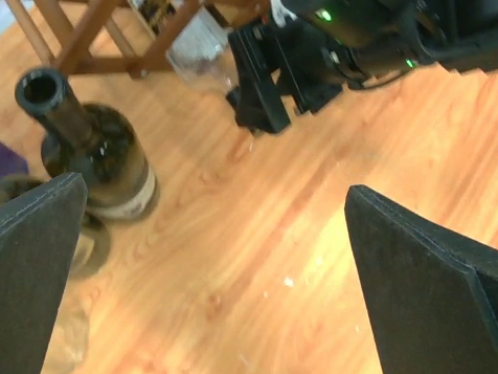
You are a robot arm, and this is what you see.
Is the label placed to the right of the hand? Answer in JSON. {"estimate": false}
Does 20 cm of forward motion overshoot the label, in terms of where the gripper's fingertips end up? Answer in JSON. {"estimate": true}
